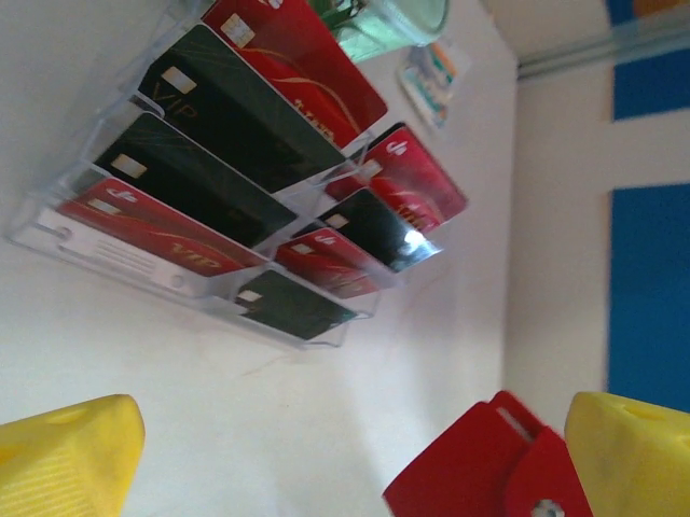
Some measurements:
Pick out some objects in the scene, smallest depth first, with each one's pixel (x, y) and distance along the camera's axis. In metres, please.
- black card: [203, 87]; 0.167 m
- red card: [285, 41]; 0.169 m
- black card: [150, 155]; 0.171 m
- red card: [113, 207]; 0.182 m
- clear acrylic card holder: [111, 101]; 0.210 m
- red card: [398, 167]; 0.227 m
- black card: [362, 218]; 0.235 m
- black card: [273, 299]; 0.246 m
- red card: [323, 257]; 0.247 m
- light green plant pot: [364, 29]; 0.268 m

